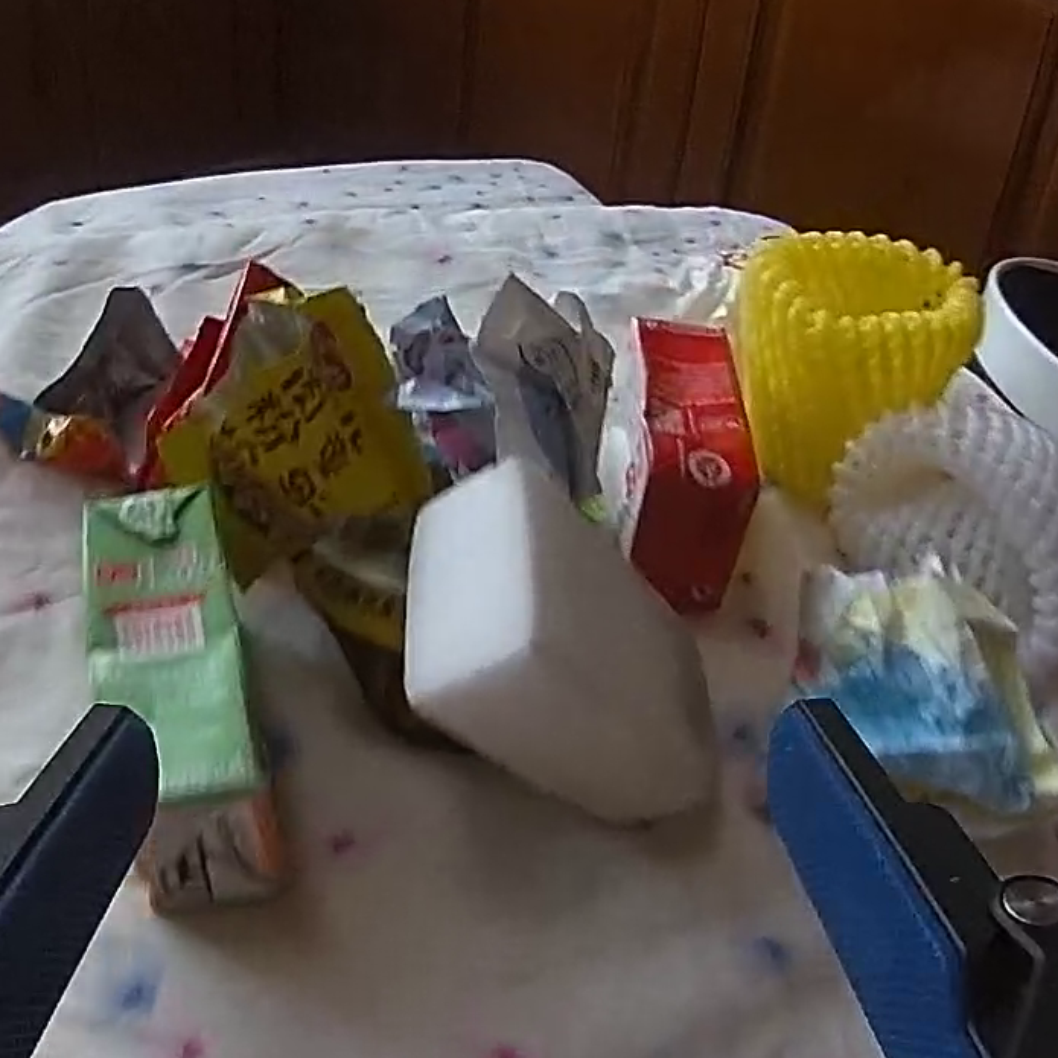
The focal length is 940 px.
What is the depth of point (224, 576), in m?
0.197
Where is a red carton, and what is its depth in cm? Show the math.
Position in the image: (697, 483)
Endpoints: (633, 464), (757, 469)
Size in pixels = √((757 − 633)² + (469 − 464)²) = 124 px
Actual size ≈ 3.3 cm
Depth = focal length × actual size ÷ size in pixels = 940 × 3.3 ÷ 124 = 25.0 cm
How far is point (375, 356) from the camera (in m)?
0.219
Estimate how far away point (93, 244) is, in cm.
39.8
